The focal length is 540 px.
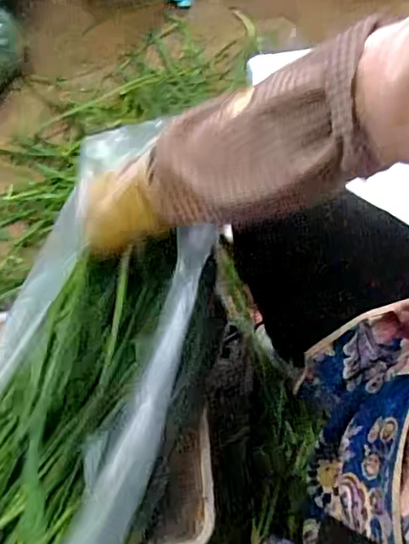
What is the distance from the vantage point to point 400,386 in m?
0.476

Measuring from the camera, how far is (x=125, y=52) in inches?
47.23

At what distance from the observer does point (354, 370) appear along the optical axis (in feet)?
1.709

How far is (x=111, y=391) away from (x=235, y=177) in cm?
26.5

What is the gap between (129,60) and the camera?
1193mm

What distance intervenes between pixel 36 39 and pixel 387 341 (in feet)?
3.774

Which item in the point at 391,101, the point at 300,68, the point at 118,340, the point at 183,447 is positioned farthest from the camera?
the point at 183,447

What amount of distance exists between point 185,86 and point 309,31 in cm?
33.9

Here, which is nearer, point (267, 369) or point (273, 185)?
point (273, 185)

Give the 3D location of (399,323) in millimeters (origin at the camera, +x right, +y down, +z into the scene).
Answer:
(176, 47, 480)

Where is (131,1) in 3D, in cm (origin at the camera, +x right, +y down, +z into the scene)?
(-17.1, -63.9, 125.2)

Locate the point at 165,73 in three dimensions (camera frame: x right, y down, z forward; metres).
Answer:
(-0.086, -0.444, 1.191)

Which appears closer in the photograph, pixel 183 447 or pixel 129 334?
pixel 129 334

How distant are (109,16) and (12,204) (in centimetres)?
52.7

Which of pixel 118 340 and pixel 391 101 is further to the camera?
pixel 118 340

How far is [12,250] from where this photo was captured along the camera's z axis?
1.028 meters

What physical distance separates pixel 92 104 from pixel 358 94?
0.918 metres

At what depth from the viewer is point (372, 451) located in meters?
0.492

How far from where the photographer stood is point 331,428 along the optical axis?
0.587 m

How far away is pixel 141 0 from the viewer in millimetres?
1263

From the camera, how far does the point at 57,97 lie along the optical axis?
1200 millimetres

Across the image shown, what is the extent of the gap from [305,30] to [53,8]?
0.585 m

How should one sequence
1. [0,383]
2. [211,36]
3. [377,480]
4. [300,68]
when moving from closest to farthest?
[300,68]
[0,383]
[377,480]
[211,36]
